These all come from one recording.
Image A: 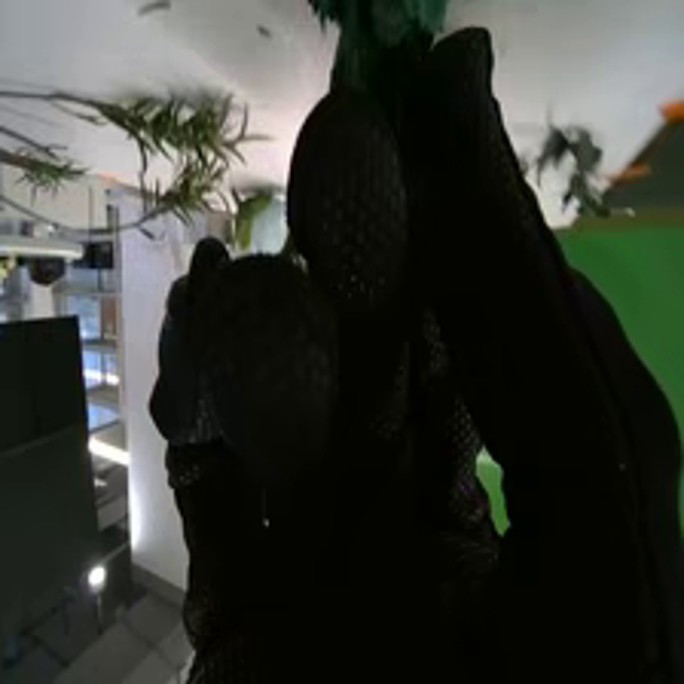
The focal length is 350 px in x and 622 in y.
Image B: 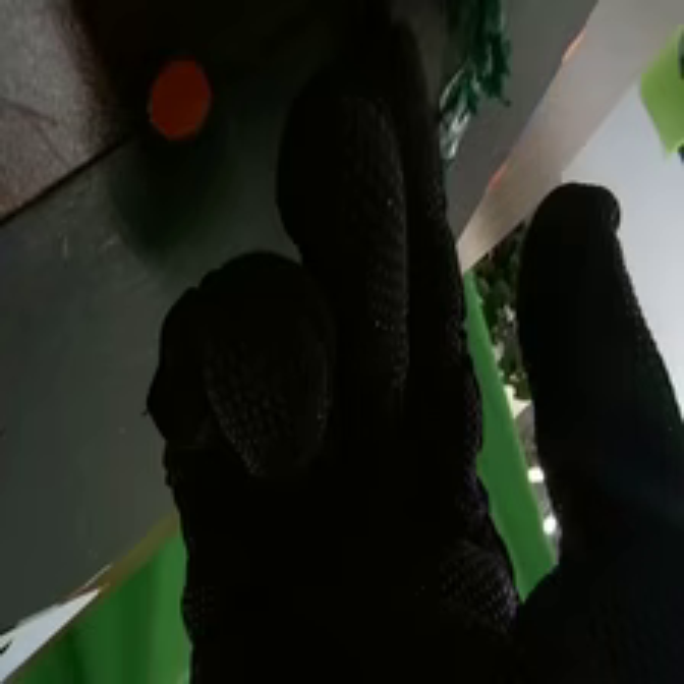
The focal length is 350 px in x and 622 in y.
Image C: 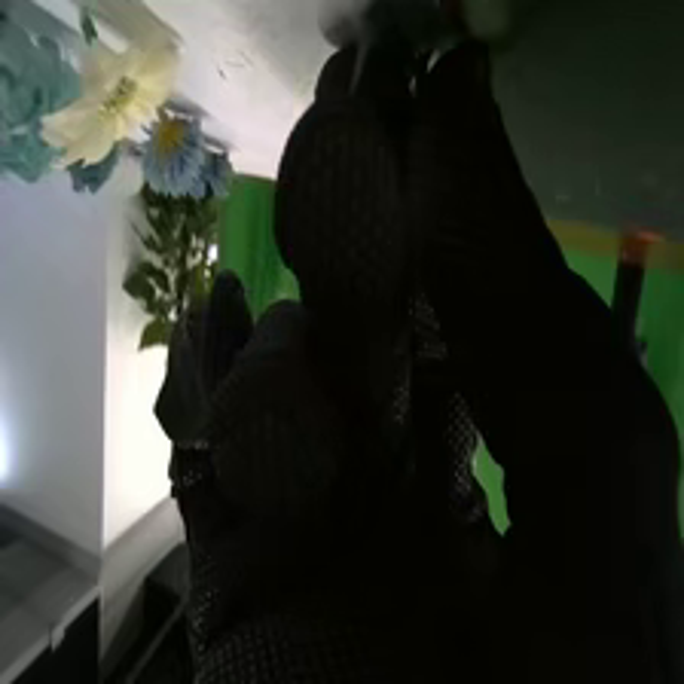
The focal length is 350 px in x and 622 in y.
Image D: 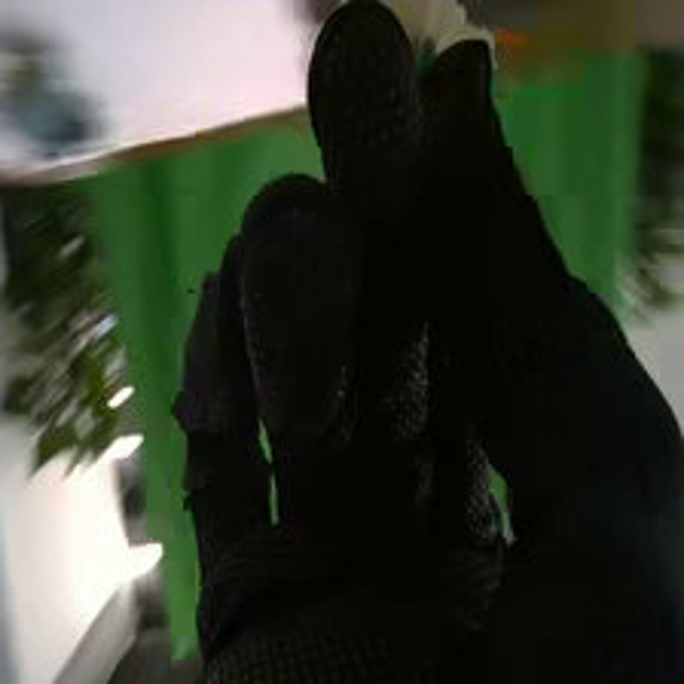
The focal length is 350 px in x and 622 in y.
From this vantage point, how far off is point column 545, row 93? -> ~1.14m
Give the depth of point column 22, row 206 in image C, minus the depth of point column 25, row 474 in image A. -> 1.87m
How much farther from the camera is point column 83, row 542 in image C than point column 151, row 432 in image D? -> 1.48m
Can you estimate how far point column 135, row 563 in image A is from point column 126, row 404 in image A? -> ~0.91m
